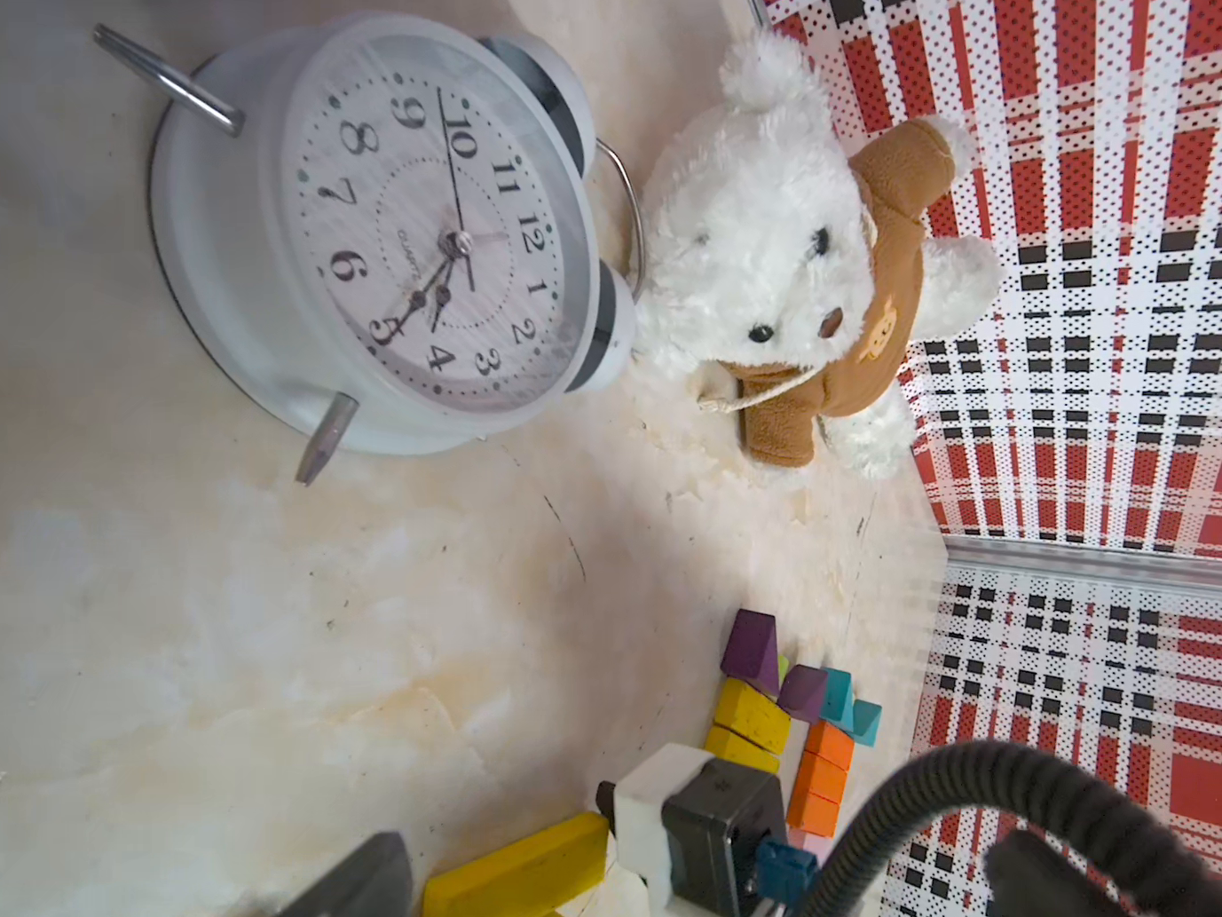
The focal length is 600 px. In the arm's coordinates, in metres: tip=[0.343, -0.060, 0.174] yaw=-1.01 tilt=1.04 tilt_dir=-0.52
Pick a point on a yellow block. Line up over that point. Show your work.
Yellow block: pixel (485, 899)
Where the gripper would land: (268, 688)
Offset right in the picture ≈ 0.068 m
Offset up in the picture ≈ -0.096 m
Picture right, in the arm's axes = (cos(yaw), sin(yaw)) = (cos(-1.01), sin(-1.01)) = (0.532, -0.847)
Picture up, in the arm's axes = (-sin(yaw), cos(yaw)) = (0.847, 0.532)
Move = offset right × picture right + offset up × picture up = 0.068 × (0.532, -0.847) + (-0.096) × (0.847, 0.532) = (-0.045, -0.109) m
Goal = tip + move = (0.343, -0.060) + (-0.045, -0.109) = (0.298, -0.169) m
Distance to move = √((-0.045)² + (-0.109)²) = 0.118 m
Lined up to begin with (within 0.02 m)? 0.118 ≥ 0.02, so no
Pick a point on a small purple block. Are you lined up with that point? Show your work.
Small purple block: pixel (752, 648)
Where the gripper would land: (268, 688)
Offset right in the picture ≈ 0.267 m
Offset up in the picture ≈ -0.040 m, after correcting for the viewing angle (in raw pixels, the point is above the landing spot)
Picture right, in the arm's axes = (cos(yaw), sin(yaw)) = (cos(-1.01), sin(-1.01)) = (0.532, -0.847)
Picture up, in the arm's axes = (-sin(yaw), cos(yaw)) = (0.847, 0.532)
Move = offset right × picture right + offset up × picture up = 0.267 × (0.532, -0.847) + (-0.040) × (0.847, 0.532) = (0.108, -0.247) m
Goal = tip + move = (0.343, -0.060) + (0.108, -0.247) = (0.451, -0.307) m
Distance to move = √(0.108² + (-0.247)²) = 0.270 m
Lined up (within 0.02 m)? 0.270 ≥ 0.02, so no
